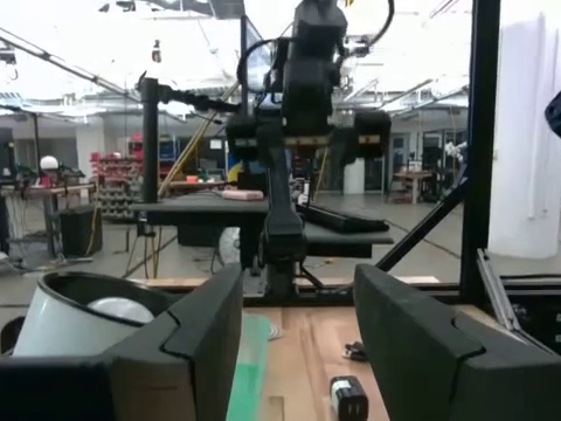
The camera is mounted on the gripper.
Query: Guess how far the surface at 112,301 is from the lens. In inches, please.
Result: 10.2in.
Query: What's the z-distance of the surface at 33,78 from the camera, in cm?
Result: 390.7cm.
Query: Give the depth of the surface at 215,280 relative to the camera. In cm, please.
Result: 9.0cm.
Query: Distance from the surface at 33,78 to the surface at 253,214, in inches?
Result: 161.4in.
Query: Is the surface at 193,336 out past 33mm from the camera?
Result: Yes.
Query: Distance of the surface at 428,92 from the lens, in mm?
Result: 4358mm.
